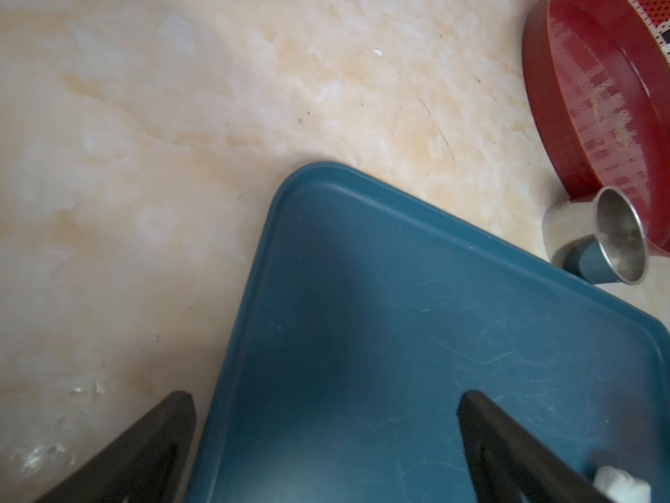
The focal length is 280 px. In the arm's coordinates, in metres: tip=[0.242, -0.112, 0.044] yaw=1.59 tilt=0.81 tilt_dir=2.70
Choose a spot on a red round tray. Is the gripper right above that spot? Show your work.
Red round tray: at (610, 110)
Going straight down, the gripper lands at: (292, 388)
Gap right in the picture ≈ 0.369 m
Gap up in the picture ≈ 0.243 m
Picture right, in the arm's axes = (cos(yaw), sin(yaw)) = (cos(1.59), sin(1.59)) = (-0.019, 1.000)
Picture up, in the arm's axes = (-sin(yaw), cos(yaw)) = (-1.000, -0.019)
Move = gap right × picture right + gap up × picture up = 0.369 × (-0.019, 1.000) + 0.243 × (-1.000, -0.019) = (-0.250, 0.364) m
Target = tip + move = (0.242, -0.112) + (-0.250, 0.364) = (-0.008, 0.252) m
Length of the move = √((-0.250)² + 0.364²) = 0.442 m
Lined up (within 0.02 m)? 0.442 ≥ 0.02, so no
